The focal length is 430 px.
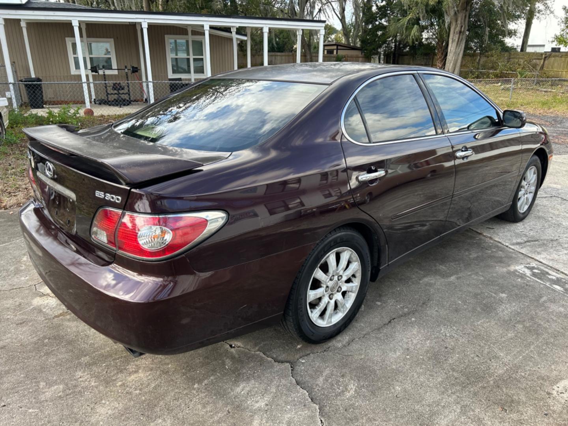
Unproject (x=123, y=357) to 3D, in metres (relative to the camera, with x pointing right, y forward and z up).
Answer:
(-0.96, 2.55, -0.87)

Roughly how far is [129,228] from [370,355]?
1607 millimetres

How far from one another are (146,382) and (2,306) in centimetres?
144

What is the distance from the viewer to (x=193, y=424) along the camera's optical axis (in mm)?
2070

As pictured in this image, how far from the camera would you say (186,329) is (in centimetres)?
197

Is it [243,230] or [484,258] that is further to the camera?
[484,258]

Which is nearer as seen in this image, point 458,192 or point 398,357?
point 398,357

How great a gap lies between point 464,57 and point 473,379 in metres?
30.3

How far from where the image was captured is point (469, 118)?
3.58m

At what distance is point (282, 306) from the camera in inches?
91.6

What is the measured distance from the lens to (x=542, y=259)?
386 cm

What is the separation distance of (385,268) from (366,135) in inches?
37.1

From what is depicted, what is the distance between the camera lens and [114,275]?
196cm

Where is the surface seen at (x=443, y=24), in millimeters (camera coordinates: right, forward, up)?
(8840, 23547, 10431)

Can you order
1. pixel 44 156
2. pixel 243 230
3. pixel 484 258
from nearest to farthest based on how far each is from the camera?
pixel 243 230 → pixel 44 156 → pixel 484 258

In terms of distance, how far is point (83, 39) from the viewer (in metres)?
15.2

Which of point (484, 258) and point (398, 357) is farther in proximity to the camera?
point (484, 258)

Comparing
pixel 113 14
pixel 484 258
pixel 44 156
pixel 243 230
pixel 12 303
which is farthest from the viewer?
pixel 113 14

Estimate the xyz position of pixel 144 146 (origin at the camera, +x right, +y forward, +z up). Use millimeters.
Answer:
(-801, 2439, 378)

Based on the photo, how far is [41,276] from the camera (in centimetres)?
256

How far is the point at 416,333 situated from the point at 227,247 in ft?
5.09

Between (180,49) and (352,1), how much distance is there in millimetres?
19775

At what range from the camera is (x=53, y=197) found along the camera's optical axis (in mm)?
2381
